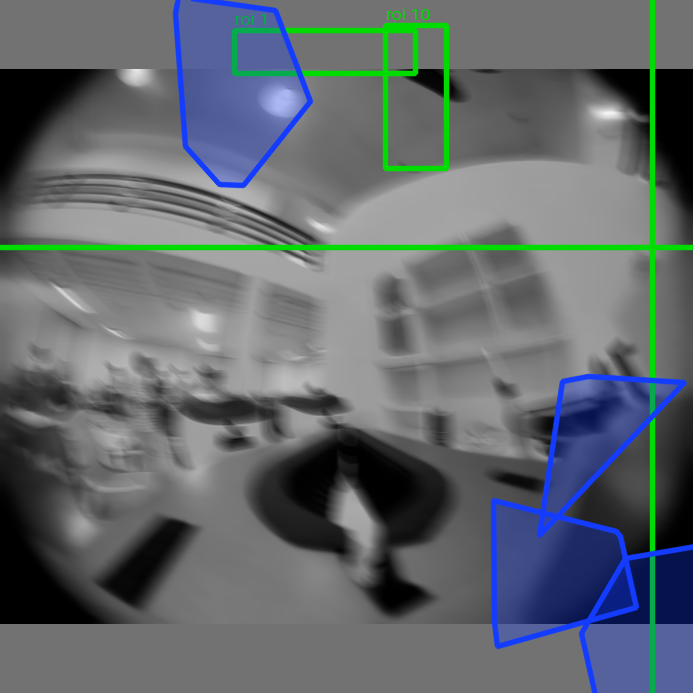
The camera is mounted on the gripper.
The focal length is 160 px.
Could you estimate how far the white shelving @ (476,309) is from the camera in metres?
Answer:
0.83 m
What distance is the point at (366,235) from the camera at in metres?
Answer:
1.77 m
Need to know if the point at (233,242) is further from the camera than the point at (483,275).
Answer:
yes
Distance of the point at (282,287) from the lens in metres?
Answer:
2.03 m
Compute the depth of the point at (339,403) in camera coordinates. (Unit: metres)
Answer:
1.29 m
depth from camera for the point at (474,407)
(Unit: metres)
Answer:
0.77 m
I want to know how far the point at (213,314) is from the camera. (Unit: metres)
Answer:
3.04 m
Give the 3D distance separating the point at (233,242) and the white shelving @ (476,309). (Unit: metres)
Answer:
2.54 m
